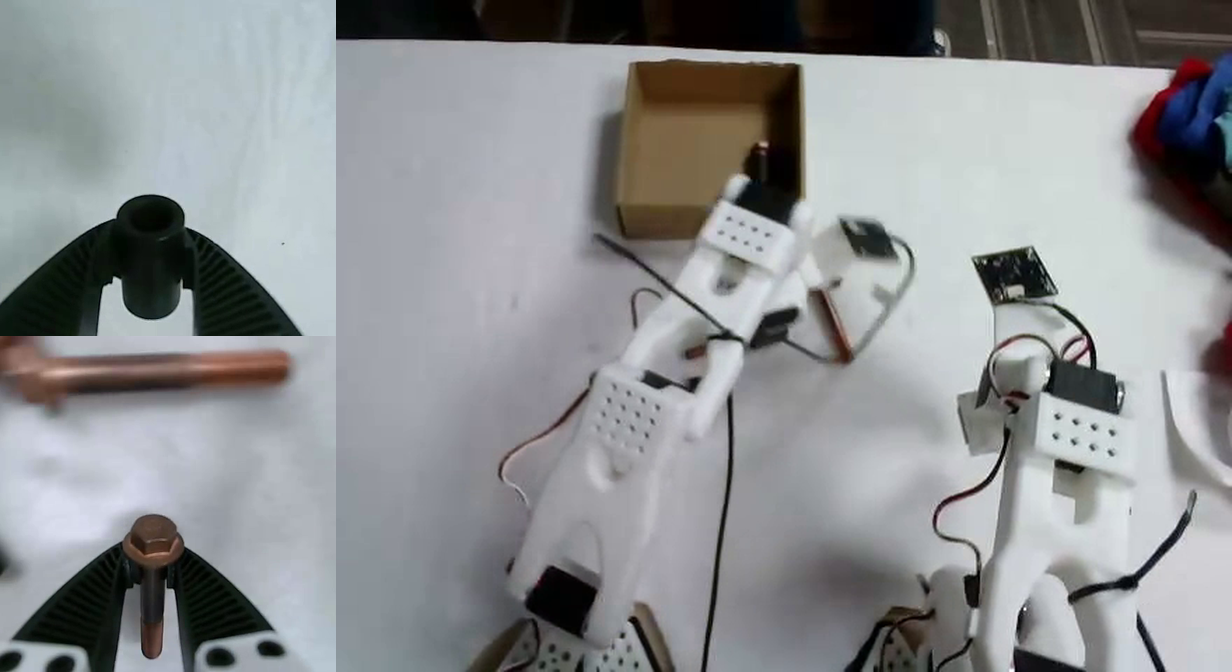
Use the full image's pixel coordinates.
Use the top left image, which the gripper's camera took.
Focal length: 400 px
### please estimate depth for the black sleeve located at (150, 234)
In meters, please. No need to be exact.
0.11

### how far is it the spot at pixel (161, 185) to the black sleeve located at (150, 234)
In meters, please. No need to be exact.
0.06

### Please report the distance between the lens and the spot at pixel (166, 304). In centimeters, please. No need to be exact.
13

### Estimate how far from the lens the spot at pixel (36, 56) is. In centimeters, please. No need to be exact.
16

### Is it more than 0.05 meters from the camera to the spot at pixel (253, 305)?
yes

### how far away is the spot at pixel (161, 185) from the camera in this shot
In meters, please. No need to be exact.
0.17

